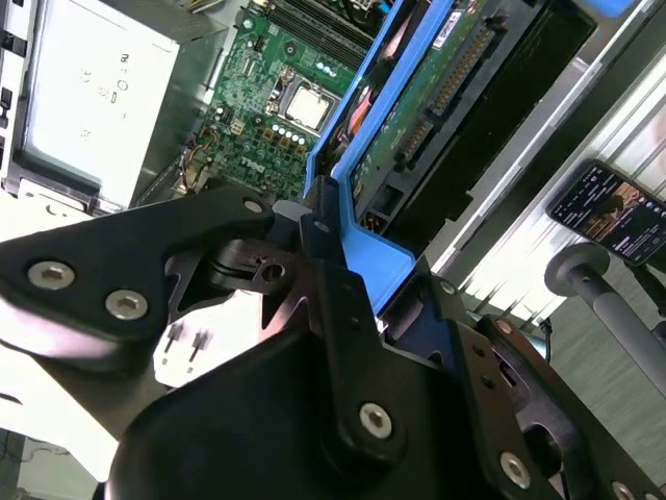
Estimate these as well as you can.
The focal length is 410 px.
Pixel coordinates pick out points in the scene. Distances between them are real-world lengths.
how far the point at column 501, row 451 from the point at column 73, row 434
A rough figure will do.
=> 7 cm
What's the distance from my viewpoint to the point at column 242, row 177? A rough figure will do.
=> 45 cm
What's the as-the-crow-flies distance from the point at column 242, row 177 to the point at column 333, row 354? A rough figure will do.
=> 40 cm
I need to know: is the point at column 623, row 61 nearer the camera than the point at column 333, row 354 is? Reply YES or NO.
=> NO
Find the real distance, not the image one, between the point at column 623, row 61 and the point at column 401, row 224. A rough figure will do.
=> 22 cm
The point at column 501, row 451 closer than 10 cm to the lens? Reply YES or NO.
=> YES
